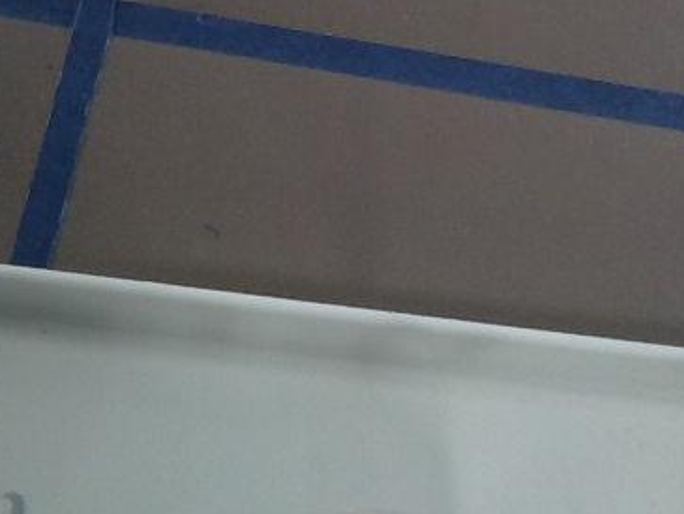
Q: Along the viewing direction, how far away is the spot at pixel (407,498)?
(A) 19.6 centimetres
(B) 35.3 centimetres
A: A
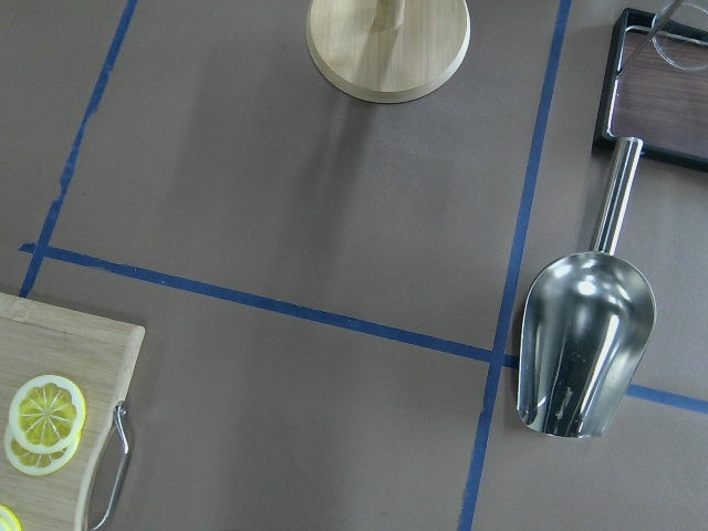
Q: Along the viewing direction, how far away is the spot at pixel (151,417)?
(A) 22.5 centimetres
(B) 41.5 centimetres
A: B
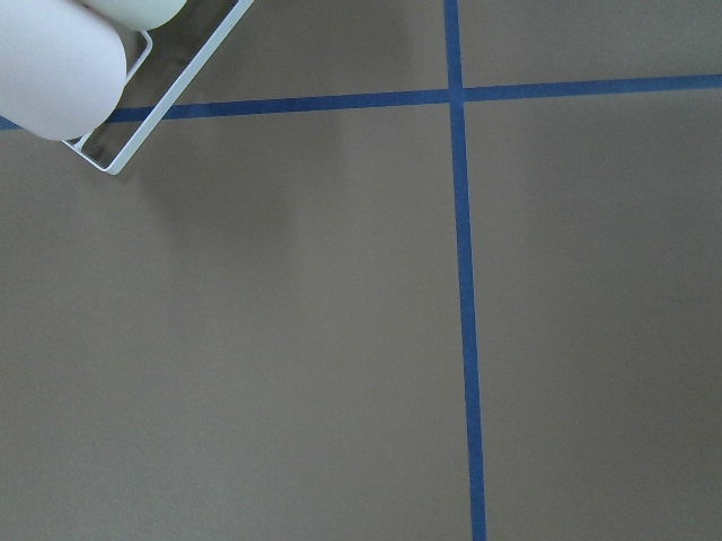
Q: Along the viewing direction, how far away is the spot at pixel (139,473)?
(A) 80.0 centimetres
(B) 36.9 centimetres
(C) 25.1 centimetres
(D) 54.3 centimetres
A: B
